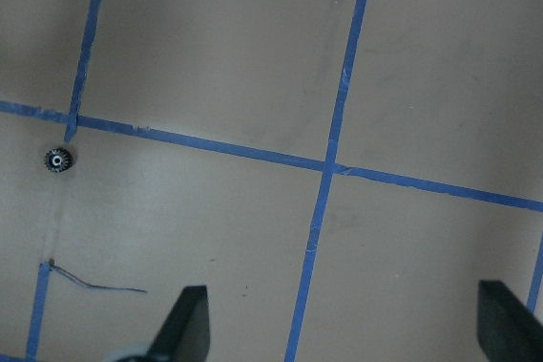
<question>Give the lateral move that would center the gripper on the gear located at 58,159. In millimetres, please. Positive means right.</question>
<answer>-245</answer>
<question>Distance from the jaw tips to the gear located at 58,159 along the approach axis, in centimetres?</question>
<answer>25.6</answer>
